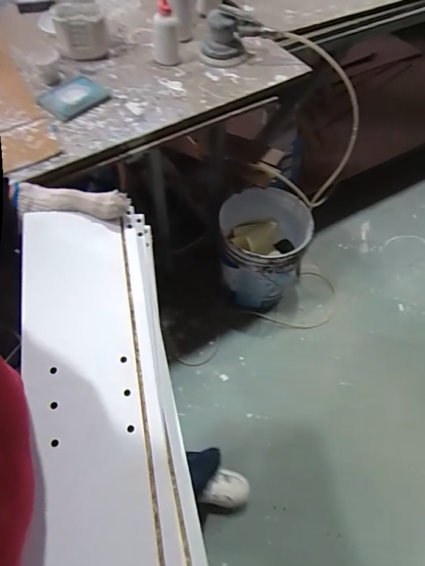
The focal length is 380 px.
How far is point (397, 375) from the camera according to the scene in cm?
136.3

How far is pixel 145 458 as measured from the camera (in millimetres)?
336

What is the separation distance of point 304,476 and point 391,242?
3.253 ft

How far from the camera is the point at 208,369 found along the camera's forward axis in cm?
129.7

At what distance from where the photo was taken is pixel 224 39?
83.1 centimetres

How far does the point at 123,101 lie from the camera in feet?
2.564

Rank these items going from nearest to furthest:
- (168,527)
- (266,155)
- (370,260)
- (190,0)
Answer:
(168,527)
(190,0)
(266,155)
(370,260)

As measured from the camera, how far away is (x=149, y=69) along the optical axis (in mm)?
844

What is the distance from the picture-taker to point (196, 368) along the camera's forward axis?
1.295m

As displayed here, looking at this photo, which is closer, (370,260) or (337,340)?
(337,340)

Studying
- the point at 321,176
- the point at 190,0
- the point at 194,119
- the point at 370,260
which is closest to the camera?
the point at 194,119

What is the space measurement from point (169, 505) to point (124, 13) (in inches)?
43.12

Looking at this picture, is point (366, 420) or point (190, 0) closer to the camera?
point (190, 0)

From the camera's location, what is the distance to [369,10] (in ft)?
3.311

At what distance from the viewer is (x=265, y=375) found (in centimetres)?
130.1

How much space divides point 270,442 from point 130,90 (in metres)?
1.051

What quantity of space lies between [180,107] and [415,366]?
119.8 centimetres

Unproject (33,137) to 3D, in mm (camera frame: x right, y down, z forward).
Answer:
(-329, -268, 705)

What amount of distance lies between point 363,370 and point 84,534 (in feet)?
3.996

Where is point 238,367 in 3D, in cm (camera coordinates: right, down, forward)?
(8.8, 29.0, 130.8)

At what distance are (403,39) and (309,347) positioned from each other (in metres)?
1.504

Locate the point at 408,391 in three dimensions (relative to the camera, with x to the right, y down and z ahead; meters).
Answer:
(0.687, 0.381, 1.344)

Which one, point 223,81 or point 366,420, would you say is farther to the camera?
point 366,420
